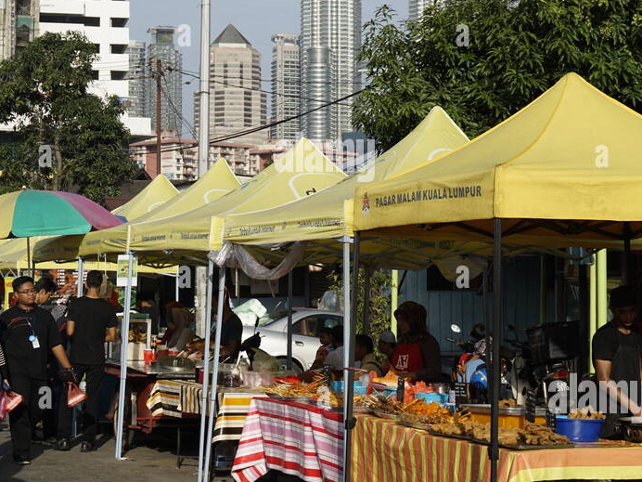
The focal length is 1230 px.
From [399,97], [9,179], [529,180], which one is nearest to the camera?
[529,180]

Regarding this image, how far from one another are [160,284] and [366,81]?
52.7ft

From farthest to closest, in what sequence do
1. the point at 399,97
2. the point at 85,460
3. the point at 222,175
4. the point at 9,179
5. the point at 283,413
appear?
the point at 9,179, the point at 399,97, the point at 222,175, the point at 85,460, the point at 283,413

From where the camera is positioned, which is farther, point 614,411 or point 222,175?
point 222,175

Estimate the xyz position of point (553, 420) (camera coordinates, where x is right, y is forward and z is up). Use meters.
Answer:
(1.74, 9.21, -1.34)

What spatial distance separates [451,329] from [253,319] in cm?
767

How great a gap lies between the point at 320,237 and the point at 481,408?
76.5 inches

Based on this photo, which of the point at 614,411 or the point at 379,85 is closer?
the point at 614,411

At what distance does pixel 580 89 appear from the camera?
358 inches

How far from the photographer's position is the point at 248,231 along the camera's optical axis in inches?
467

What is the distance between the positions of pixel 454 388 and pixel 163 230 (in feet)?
12.6

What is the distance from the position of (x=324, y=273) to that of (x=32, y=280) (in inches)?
950

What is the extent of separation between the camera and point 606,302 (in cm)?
1662

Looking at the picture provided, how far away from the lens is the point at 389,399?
35.4ft

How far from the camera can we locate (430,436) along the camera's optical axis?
9191 mm

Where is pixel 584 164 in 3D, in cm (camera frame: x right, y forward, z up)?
(177, 825, 51)

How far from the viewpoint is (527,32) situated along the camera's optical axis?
73.3ft

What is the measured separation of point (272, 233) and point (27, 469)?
4.47 metres

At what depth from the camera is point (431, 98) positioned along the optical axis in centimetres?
2312

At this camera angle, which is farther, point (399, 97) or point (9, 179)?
point (9, 179)

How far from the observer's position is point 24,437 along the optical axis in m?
14.0

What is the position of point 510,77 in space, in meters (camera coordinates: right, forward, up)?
(3.43, 22.06, 2.95)

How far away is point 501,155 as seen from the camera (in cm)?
850
